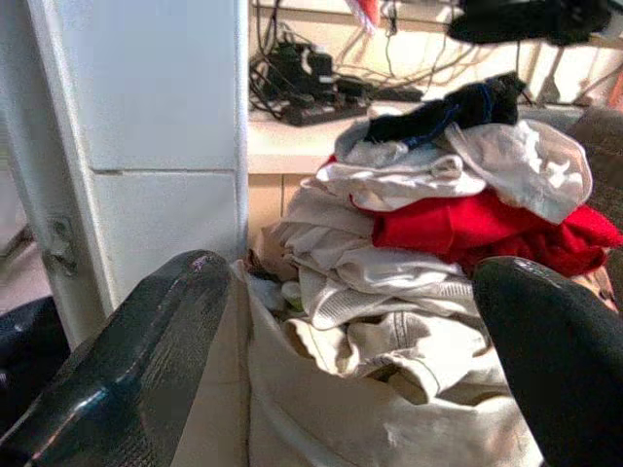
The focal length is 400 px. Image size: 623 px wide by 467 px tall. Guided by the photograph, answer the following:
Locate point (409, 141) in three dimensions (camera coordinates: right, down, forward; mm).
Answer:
(82, -79, 345)

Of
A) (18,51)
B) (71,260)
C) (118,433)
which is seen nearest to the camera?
(118,433)

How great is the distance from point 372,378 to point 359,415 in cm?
4.5

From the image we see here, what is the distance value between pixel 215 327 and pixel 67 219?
30.8cm

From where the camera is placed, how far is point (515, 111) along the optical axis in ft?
1.175

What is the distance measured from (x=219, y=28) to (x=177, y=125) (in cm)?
8.4

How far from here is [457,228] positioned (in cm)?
30.0

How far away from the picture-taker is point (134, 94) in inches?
12.22

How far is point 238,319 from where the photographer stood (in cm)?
43.6

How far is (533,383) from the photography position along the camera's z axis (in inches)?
3.05

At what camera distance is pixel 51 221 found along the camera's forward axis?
336 mm

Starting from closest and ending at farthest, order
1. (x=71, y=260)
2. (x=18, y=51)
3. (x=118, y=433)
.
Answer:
(x=118, y=433), (x=18, y=51), (x=71, y=260)

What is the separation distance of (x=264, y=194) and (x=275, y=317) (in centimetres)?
33.1

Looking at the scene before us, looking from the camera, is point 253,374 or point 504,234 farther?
point 253,374

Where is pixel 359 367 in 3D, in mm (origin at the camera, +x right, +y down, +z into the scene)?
(32, 96, 285)

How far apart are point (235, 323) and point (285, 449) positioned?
14.0 cm

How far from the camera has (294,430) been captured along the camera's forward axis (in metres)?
0.379

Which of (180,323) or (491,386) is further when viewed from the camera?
(491,386)

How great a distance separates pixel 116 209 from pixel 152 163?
0.054m

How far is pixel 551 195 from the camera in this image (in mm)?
305

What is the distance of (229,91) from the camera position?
0.328 metres

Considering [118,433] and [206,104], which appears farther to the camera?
[206,104]

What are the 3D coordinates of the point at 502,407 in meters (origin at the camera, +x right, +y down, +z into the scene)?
(0.154, 0.143, 0.325)
